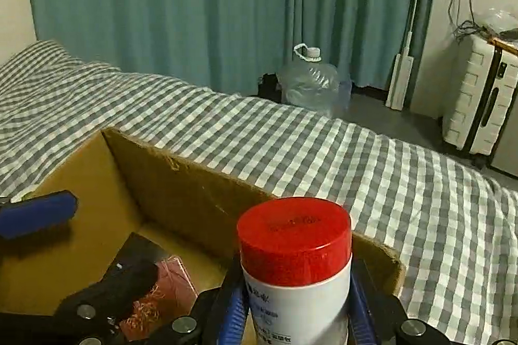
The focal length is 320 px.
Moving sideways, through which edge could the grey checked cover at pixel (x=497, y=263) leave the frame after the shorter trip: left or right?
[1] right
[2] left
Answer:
1
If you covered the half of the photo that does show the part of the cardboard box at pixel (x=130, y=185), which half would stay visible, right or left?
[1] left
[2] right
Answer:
2
